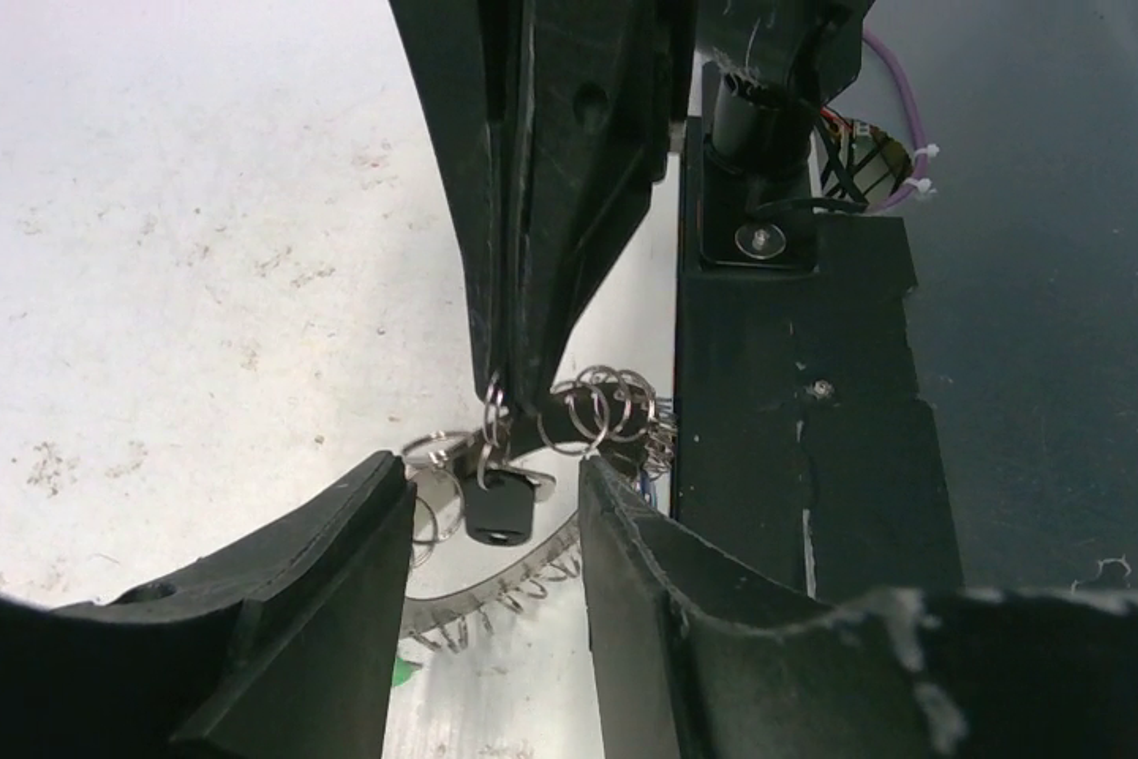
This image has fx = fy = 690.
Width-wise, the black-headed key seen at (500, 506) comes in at 2 centimetres.
